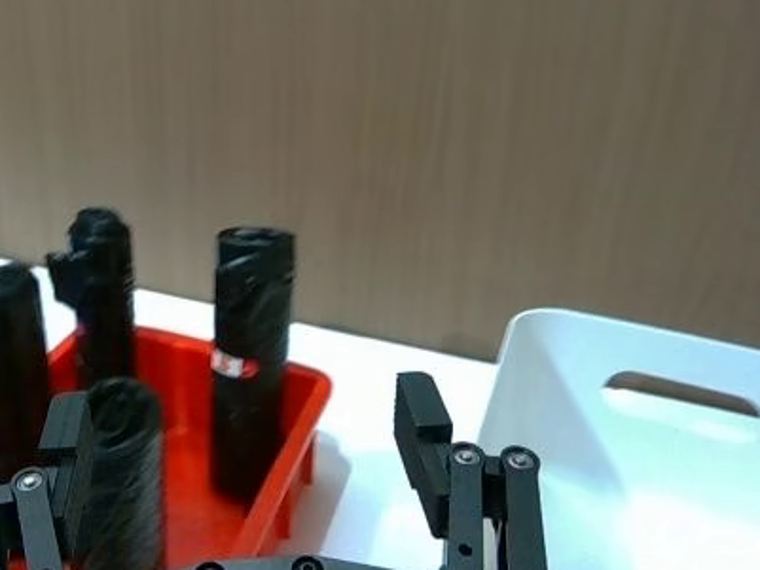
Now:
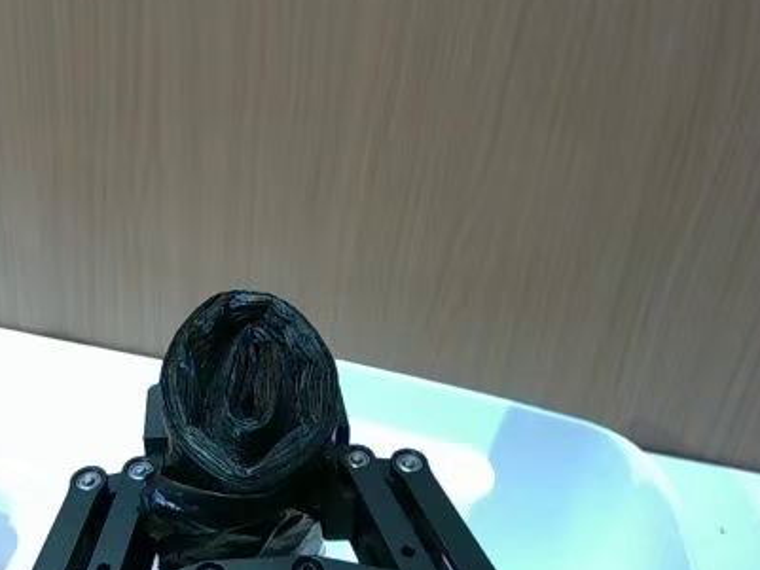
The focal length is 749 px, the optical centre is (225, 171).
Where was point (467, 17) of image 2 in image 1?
[715, 64]
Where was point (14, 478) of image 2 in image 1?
[332, 425]
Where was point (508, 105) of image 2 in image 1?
[751, 133]
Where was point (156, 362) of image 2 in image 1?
[423, 353]
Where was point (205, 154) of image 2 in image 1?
[482, 175]
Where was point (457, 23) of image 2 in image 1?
[706, 68]
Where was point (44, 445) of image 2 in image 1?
[349, 406]
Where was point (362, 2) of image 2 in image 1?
[625, 54]
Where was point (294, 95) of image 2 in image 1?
[563, 127]
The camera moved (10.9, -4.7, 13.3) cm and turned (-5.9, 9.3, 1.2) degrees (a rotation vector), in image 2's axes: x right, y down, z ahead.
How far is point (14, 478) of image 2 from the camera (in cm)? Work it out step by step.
In image 1: (332, 425)
Lens distortion: small
Without the rotation = (332, 425) rotated by (5.9, -9.3, -1.2) degrees = (213, 338)
Parallax in x = 213 - 14 = 199 px
Pixels from centre = 213 - 225 = -12 px
Depth = (focal length × move right - pixels from centre × move ahead) / parallax = (749 × 10.9 - (-12) × 13.3) / 199 = (8164.1 - (-159.6)) / 199 = 8323.7 / 199 = 41.8 cm
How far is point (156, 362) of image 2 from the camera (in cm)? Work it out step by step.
In image 1: (423, 353)
Lens distortion: small
Without the rotation = (423, 353) rotated by (5.9, -9.3, -1.2) degrees = (297, 266)
Parallax in x = 297 - 156 = 141 px
Pixels from centre = 297 - 225 = 72 px
Depth = (focal length × move right - pixels from centre × move ahead) / parallax = (749 × 10.9 - 72 × 13.3) / 141 = (8164.1 - 957.6) / 141 = 7206.5 / 141 = 51.1 cm
